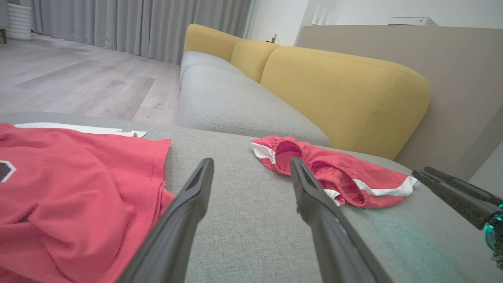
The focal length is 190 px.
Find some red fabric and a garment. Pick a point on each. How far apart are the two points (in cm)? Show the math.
Red fabric: at (86, 199), depth ≈ 15.4 cm
Garment: at (358, 183), depth ≈ 29.0 cm
Gap in the image plane ≈ 30.1 cm
Depth gap = 29.0 − 15.4 = 13.6 cm
Distance = √(gap in the image plane² + depth gap²) = √(30.1² + 13.6²) = 33.0 cm
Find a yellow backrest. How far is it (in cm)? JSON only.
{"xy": [360, 95], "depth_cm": 73.1}
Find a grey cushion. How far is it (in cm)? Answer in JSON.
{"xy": [229, 105], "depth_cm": 67.5}
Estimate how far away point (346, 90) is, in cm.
79.0
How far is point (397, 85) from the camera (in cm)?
65.9
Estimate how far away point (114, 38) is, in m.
2.73
